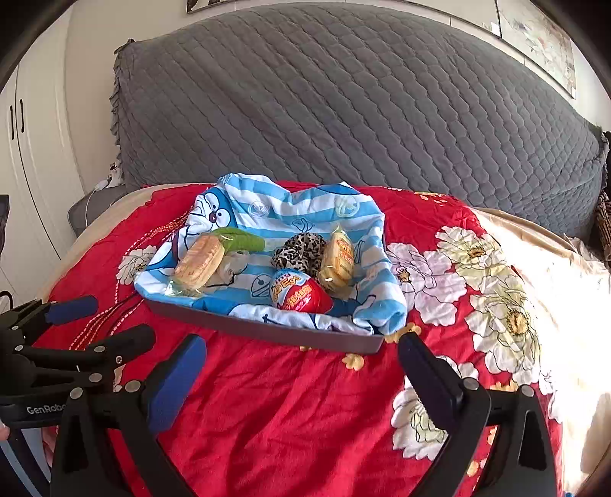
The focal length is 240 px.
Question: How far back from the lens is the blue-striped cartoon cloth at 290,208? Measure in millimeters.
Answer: 359 mm

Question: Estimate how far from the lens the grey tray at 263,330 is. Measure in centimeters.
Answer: 22.8 cm

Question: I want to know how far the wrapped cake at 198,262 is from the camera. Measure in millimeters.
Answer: 248 mm

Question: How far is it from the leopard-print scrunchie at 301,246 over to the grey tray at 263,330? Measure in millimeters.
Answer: 132 mm

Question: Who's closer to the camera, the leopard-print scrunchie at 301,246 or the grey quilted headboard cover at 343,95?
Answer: The leopard-print scrunchie

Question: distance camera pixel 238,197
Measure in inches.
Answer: 14.4 in

